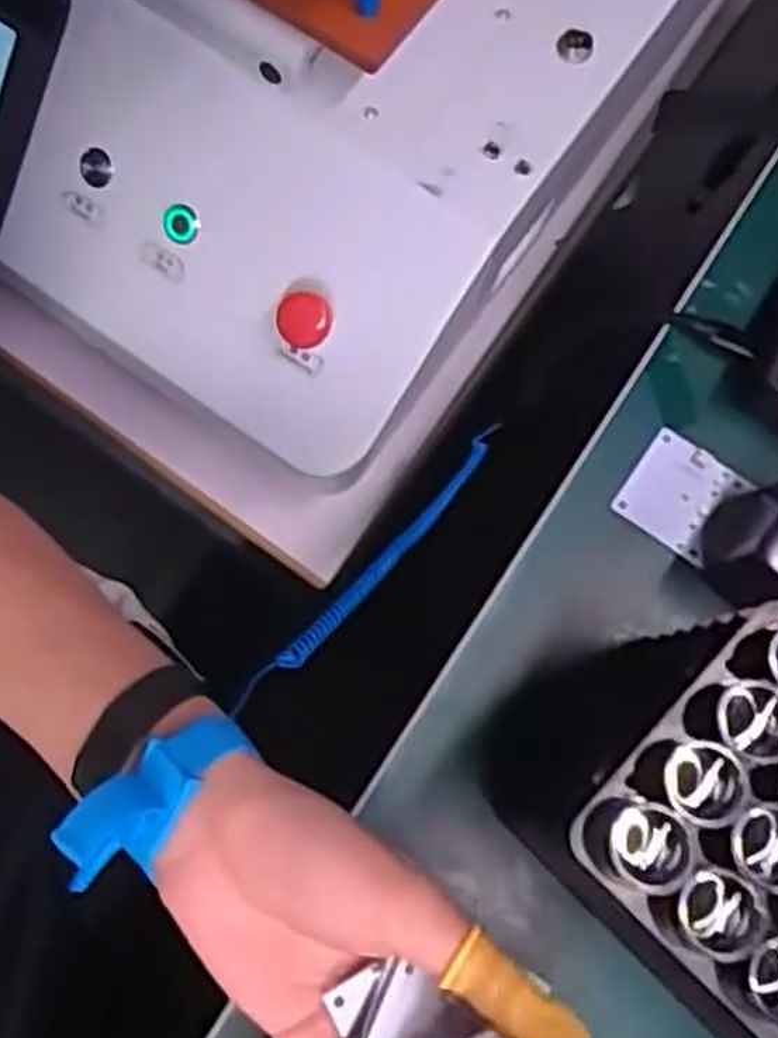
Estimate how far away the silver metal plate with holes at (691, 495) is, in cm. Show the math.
Edges: (660, 428), (751, 491)
True size ≈ 4.7 cm
Size in pixels = √((751 − 660)² + (491 − 428)²) = 111 px
Focal length ≈ 980 px
Distance from the camera = focal length × true size / size in pixels = 980 × 4.7 / 111 = 41.5 cm
